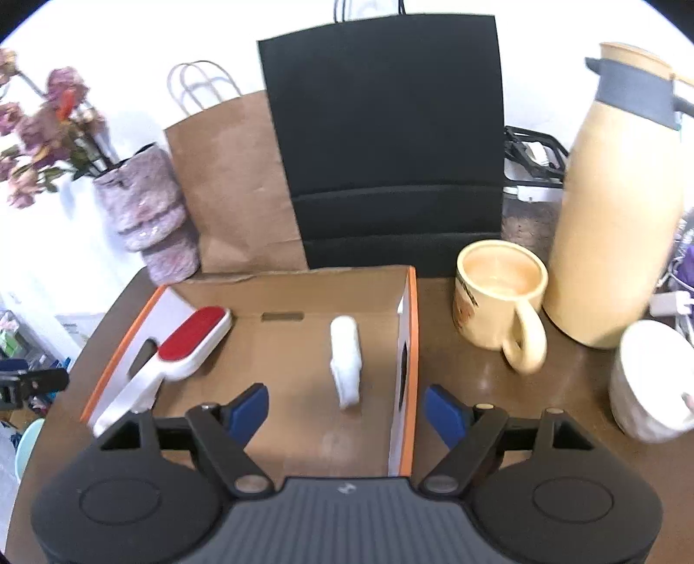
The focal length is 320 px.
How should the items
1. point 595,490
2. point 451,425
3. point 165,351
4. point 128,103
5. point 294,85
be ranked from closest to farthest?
1. point 595,490
2. point 451,425
3. point 294,85
4. point 165,351
5. point 128,103

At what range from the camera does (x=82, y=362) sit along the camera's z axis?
1.390 ft

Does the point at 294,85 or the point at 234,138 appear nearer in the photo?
the point at 294,85

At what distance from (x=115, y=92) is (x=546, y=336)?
0.761 metres

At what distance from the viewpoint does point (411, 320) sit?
28.1cm

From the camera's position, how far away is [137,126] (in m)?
0.405

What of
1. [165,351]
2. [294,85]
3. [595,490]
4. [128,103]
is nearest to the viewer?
[595,490]

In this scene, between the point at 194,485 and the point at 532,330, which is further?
the point at 532,330

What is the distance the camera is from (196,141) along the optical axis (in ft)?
1.263

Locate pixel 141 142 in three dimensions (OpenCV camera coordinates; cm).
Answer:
(-37.3, -30.5, 43.0)

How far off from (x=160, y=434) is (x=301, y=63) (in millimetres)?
350

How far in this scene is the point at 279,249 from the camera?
1.508 feet

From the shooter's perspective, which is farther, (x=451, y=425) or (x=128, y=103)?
(x=128, y=103)

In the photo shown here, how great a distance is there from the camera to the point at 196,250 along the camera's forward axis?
20.86 inches

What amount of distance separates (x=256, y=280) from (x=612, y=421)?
42.7 cm

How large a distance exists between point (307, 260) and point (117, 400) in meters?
0.301

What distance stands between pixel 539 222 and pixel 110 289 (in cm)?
100.4

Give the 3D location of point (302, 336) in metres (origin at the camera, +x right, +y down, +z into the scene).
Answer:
(-0.056, 0.027, 0.382)

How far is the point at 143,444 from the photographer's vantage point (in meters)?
0.064

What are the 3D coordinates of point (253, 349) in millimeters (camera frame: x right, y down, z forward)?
(-116, 45, 379)

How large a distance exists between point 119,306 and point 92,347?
10.8 cm

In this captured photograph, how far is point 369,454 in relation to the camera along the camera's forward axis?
0.267 metres

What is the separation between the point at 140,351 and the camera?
33.9cm
